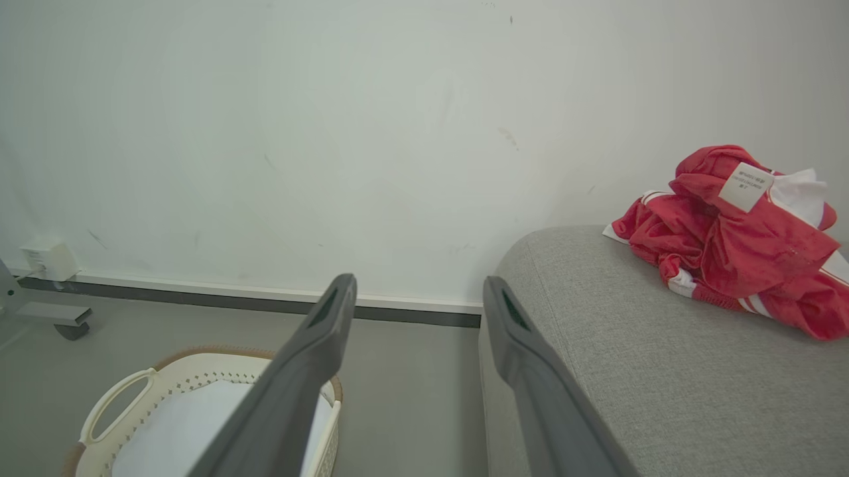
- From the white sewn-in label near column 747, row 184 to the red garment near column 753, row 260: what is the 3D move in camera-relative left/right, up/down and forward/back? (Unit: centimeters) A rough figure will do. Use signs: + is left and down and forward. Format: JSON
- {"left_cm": -1, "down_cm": 6, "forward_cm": 0}
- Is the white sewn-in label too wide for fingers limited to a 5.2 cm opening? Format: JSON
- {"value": false}
